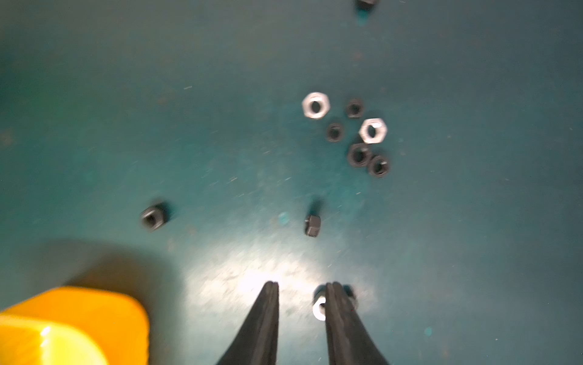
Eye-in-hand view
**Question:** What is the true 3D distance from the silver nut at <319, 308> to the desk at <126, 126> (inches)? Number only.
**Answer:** 11.9

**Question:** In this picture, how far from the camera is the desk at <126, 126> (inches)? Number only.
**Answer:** 9.5

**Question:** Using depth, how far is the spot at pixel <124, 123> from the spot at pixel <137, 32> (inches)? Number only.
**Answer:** 3.8

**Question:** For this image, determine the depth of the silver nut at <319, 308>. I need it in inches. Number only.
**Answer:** 9.4

